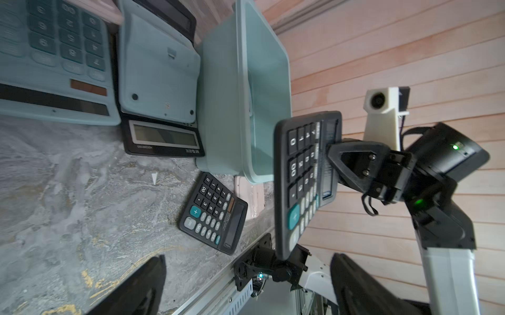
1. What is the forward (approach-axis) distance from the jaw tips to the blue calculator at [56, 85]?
Around 0.133 m to go.
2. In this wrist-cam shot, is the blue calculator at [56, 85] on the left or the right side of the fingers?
That's left.
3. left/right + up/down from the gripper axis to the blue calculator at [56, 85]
It's 0.196 m left and 0.071 m up in the gripper's frame.
